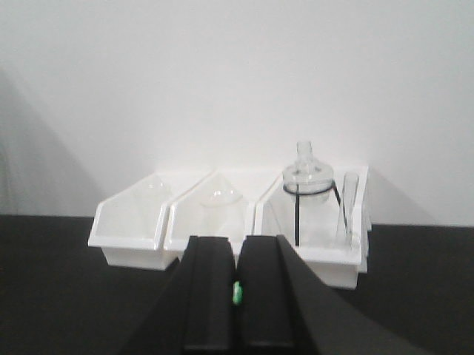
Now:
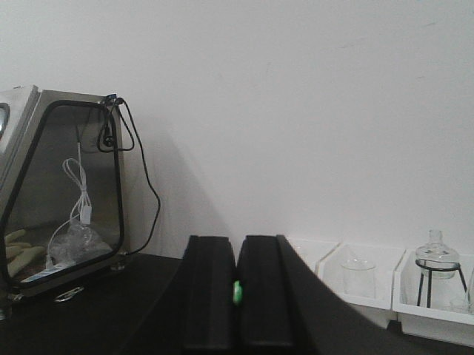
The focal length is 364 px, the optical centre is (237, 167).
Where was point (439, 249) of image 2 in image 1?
[309, 166]
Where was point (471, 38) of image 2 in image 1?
out of view
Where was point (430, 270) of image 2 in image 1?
[298, 196]
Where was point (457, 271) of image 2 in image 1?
[332, 192]
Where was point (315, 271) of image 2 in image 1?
[168, 215]
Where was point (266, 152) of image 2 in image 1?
[112, 67]
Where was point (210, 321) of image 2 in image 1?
on the gripper
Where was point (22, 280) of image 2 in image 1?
out of view
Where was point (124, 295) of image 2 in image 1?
out of view
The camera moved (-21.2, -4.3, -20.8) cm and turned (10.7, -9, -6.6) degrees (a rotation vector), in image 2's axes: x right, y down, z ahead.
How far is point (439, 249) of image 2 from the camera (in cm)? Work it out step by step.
Match in image 1: (309, 166)
Lens distortion: small
Without the rotation = (309, 166) rotated by (-10.7, 9, 6.6) degrees = (369, 249)
Disparity in x = 369 − 439 = -70 px
Pixels from centre = 369 − 237 = 132 px
Depth = (focal length × move right − pixels from centre × move ahead) / disparity = (364 × (-21.2) − 132 × (-20.8)) / (-70) = (-7716.8 − (-2745.6)) / (-70) = -4971.2 / (-70) = 71.0 cm
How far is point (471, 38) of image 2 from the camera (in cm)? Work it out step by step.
Match in image 1: out of view, so can't triangulate
Depth ≈ 79.4 cm
